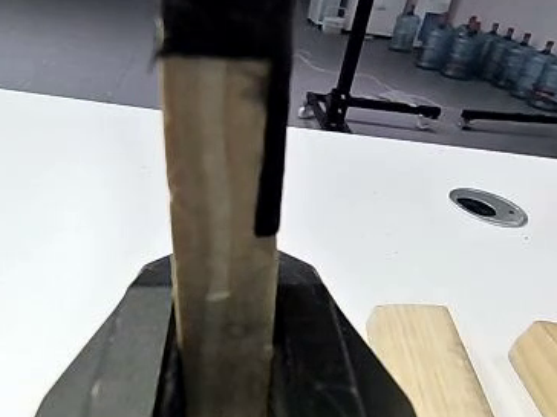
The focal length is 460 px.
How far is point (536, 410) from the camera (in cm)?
21.2
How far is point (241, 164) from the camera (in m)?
0.052
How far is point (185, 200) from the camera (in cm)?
5.4
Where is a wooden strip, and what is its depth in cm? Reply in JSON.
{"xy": [213, 96], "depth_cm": 4.9}
